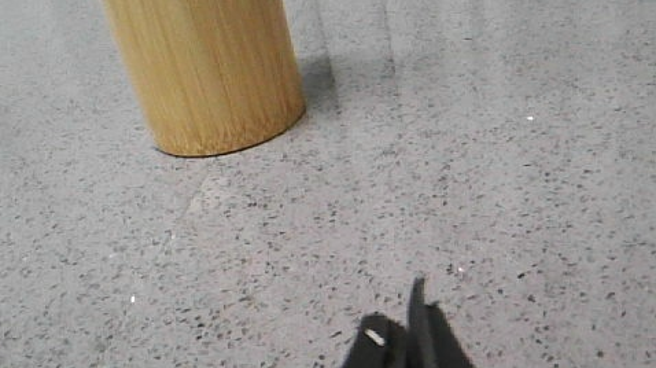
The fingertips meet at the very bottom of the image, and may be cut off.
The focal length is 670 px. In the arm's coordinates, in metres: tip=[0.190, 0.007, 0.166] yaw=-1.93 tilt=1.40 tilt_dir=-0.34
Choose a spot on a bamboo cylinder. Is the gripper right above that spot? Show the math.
Bamboo cylinder: at (196, 4)
Spot straight below the gripper: below the picture
Gap right in the picture: about -0.083 m
Gap up in the picture: about 0.201 m
Picture right, in the arm's axes = (cos(yaw), sin(yaw)) = (cos(-1.93), sin(-1.93)) = (-0.352, -0.936)
Picture up, in the arm's axes = (-sin(yaw), cos(yaw)) = (0.936, -0.352)
Move = gap right * picture right + gap up * picture up = -0.083 * (-0.352, -0.936) + 0.201 * (0.936, -0.352) = (0.217, 0.007) m
Goal = tip + move = (0.190, 0.007) + (0.217, 0.007) = (0.407, 0.014) m
Length of the move = sqrt(0.217^2 + 0.007^2) = 0.217 m
Lined up (within 0.02 m)? 0.217 >= 0.02, so no
